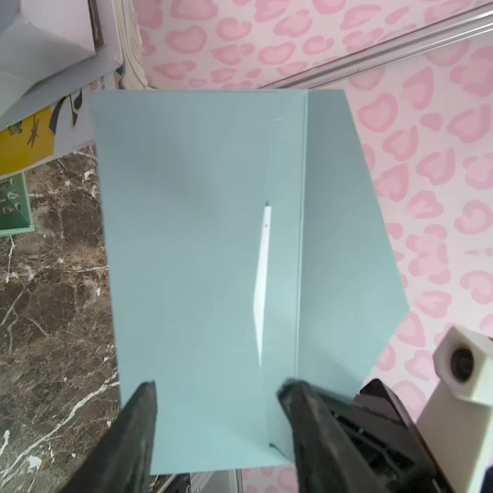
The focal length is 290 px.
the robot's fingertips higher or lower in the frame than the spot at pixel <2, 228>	Lower.
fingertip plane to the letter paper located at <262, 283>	68 millimeters.
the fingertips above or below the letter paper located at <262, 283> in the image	Below.
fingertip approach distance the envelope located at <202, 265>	70 millimeters.
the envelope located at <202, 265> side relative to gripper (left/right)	Left.
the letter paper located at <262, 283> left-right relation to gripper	Right.
